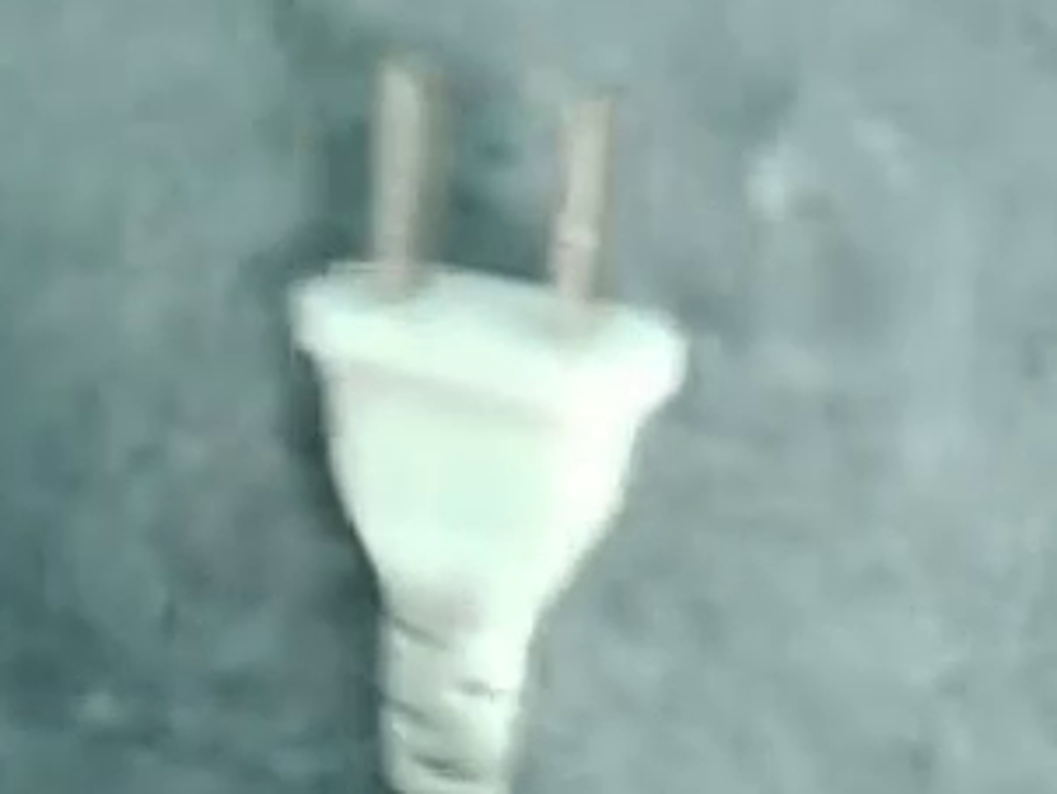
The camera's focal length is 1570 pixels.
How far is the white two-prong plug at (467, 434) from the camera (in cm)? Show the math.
Real size: about 2.6 cm
Edge pixels: (315, 376), (626, 496)
Apparent size = sqrt((626 - 315)^2 + (496 - 376)^2) = 333 px
Distance = focal length * real size / apparent size = 1570 * 2.6 / 333 = 12.3 cm
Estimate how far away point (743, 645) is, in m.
0.126
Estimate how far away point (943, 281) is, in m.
0.119
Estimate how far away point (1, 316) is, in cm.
12.1
